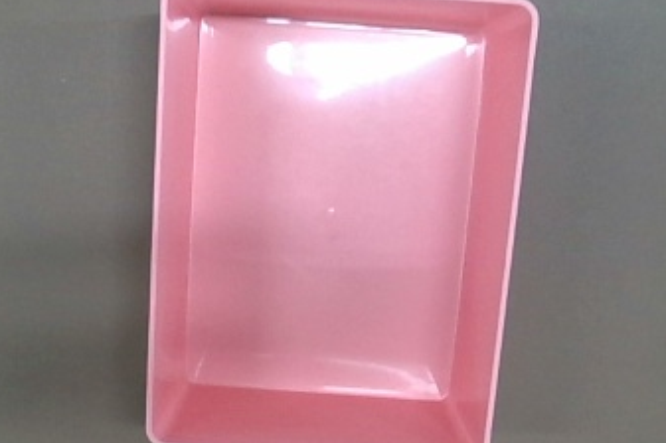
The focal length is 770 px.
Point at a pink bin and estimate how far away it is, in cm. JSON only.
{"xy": [342, 123], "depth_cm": 59.4}
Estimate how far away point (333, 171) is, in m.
0.601
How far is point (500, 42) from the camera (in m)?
0.547
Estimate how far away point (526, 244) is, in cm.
60.6
